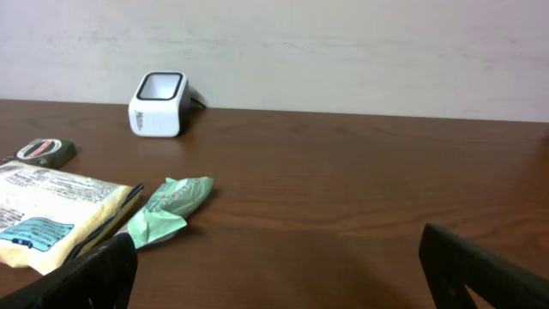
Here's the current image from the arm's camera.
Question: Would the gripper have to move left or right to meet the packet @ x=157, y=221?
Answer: left

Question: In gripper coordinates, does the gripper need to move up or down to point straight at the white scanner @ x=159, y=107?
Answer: down

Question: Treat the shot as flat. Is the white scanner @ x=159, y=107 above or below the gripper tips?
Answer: above

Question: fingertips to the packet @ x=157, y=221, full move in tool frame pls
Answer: 11.0 cm to the left; 9.8 cm down; 14.1 cm forward

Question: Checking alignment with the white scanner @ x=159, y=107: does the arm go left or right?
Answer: left

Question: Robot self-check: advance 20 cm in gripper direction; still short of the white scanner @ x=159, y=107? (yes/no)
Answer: yes

